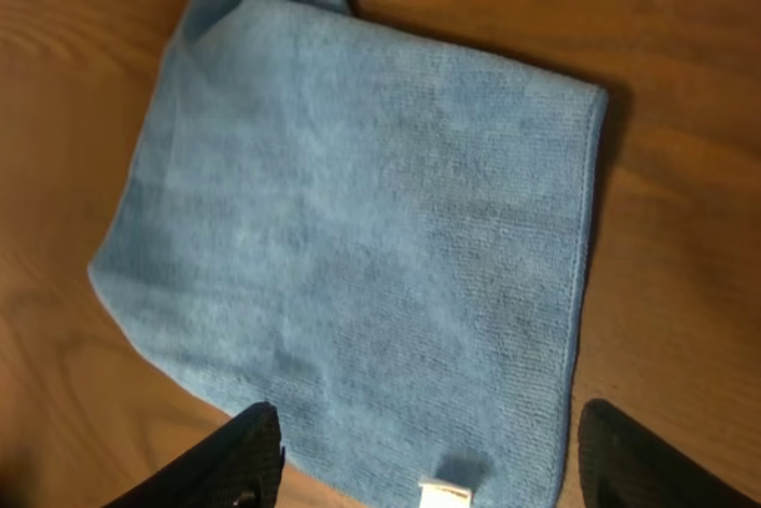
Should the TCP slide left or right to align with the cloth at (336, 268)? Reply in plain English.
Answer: To line up with the cloth at (336, 268), the gripper must shift left.
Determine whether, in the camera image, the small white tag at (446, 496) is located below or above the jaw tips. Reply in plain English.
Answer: In the camera image, the small white tag at (446, 496) is below the jaw tips.
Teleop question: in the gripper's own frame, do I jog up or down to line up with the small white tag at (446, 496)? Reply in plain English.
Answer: To aim directly at the small white tag at (446, 496), the end effector must shift, in its own frame, down.
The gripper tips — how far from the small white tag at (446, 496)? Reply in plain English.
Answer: The distance from the fingertips to the small white tag at (446, 496) is 13.2 centimeters.
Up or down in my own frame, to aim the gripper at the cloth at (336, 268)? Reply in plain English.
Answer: In the end effector's frame, pointing straight at the cloth at (336, 268) requires the gripper to move down.
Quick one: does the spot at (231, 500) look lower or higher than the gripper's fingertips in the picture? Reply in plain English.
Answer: In the picture, the spot at (231, 500) appears lower than the gripper's fingertips.
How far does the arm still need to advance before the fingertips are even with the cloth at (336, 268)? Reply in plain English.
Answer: The remaining forward travel before the fingers are even with the cloth at (336, 268) is 14.7 centimeters.
